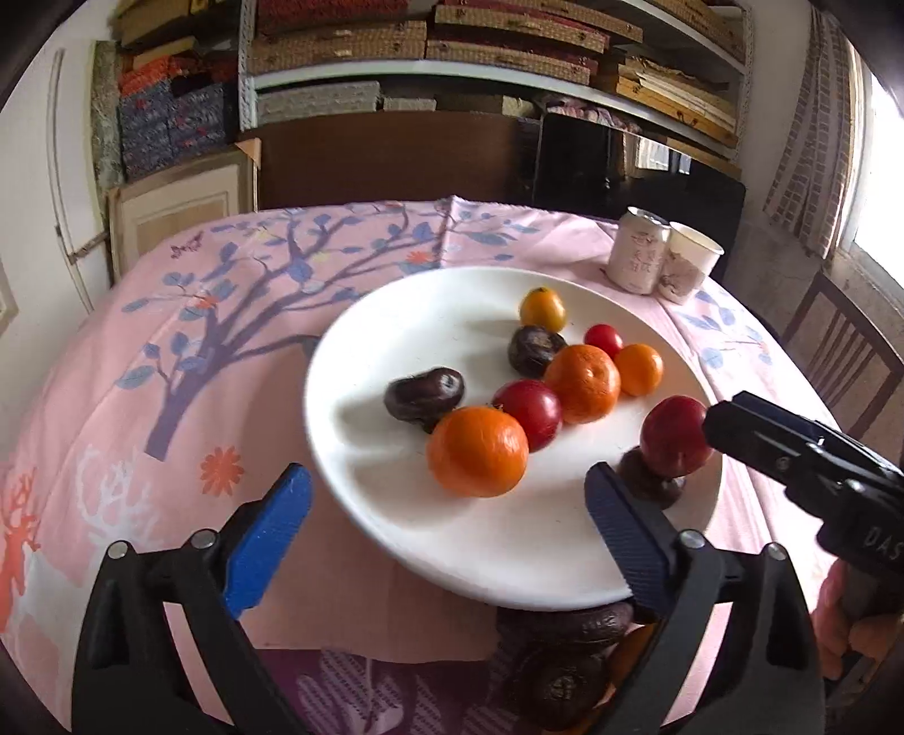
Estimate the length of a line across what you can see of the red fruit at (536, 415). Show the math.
Physical span ≈ 3.6 cm
Endpoints: (509, 382), (554, 436)
Span in the image = √((554 - 509)² + (436 - 382)²) = 70 px
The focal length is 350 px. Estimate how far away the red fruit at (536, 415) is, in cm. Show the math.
Distance = focal length × physical span / span in the image = 350 × 3.6 / 70 = 18.0 cm
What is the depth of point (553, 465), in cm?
18.1
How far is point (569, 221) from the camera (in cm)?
49.2
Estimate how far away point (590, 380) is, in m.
0.178
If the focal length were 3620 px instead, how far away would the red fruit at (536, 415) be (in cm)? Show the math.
Distance = focal length × physical span / span in the image = 3620 × 3.6 / 70 = 186.2 cm
